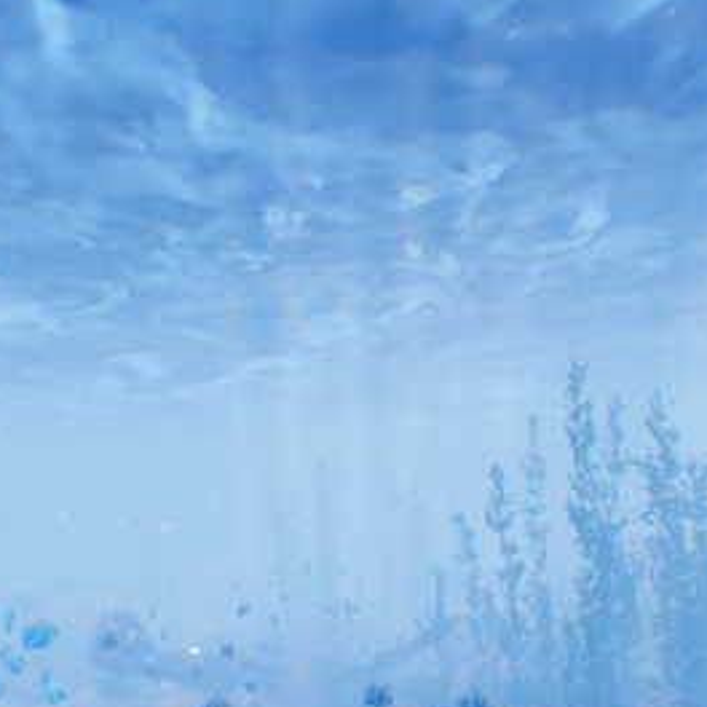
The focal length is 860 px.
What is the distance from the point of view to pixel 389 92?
15318 mm

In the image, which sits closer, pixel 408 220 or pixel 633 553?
pixel 408 220

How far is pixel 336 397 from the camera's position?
47.3m

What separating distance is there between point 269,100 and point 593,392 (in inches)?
1501

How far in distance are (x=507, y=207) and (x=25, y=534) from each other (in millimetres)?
56319

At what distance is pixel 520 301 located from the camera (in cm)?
2885

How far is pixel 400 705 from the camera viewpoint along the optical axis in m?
20.9

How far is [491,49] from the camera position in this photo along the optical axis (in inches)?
554

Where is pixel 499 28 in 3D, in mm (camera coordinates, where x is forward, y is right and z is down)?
(13520, 2266, -4709)

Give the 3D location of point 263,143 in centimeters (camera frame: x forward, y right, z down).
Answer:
(1709, -155, -376)

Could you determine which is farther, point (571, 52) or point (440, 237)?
point (440, 237)

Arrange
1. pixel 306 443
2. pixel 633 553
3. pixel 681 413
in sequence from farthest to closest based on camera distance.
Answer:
pixel 306 443, pixel 681 413, pixel 633 553

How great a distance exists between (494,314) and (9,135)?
58.7ft

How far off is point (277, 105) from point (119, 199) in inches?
212

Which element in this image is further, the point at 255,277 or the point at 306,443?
the point at 306,443

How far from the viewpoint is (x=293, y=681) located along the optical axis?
81.8 ft

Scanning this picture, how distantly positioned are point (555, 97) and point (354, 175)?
4677 millimetres

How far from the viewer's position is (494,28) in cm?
1352

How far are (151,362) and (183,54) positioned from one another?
23286 millimetres

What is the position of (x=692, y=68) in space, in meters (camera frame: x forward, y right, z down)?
(14.67, 5.71, -4.63)

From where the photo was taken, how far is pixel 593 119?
16360mm

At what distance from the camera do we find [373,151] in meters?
17.5

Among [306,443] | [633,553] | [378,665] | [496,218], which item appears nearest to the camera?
[496,218]
